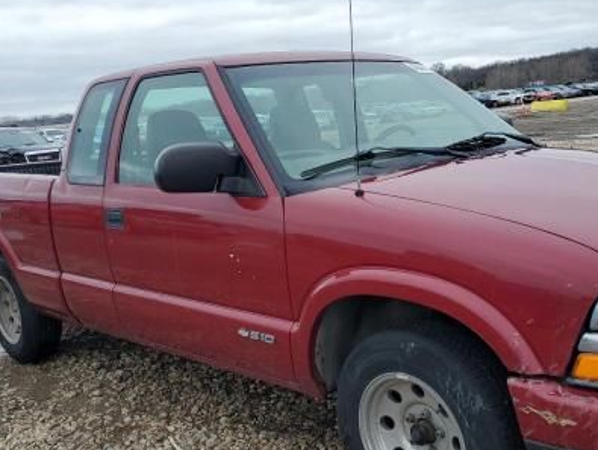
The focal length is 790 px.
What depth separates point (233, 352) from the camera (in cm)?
362

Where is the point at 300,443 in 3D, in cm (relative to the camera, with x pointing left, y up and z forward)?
(-1, -107, 385)

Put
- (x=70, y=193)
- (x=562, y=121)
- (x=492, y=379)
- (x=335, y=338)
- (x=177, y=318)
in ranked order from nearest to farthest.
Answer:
(x=492, y=379)
(x=335, y=338)
(x=177, y=318)
(x=70, y=193)
(x=562, y=121)

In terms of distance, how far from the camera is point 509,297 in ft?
8.08

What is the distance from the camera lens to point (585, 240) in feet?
8.00

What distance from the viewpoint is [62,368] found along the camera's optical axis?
17.8 feet

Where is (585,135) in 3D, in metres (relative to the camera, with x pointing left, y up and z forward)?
(-8.70, 2.73, 23.61)

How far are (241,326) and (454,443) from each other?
3.67 ft

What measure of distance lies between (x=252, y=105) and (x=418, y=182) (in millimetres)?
919

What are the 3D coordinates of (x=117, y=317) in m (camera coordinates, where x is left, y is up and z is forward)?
(0.98, -0.50, 4.36)

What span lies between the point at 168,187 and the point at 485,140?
1.54 meters

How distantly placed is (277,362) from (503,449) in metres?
1.14

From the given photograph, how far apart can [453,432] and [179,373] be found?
2.61m

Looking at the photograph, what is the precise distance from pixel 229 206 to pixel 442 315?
1116 mm

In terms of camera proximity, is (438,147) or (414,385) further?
(438,147)

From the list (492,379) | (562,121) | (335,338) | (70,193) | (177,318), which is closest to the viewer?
(492,379)

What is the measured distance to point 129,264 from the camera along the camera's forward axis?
13.6ft

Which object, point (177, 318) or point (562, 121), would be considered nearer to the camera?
point (177, 318)

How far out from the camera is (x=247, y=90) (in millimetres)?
3692

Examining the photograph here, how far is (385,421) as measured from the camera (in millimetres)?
3076

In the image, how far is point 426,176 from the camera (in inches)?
127

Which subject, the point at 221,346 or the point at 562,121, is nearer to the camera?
the point at 221,346

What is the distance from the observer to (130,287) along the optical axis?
13.7 feet
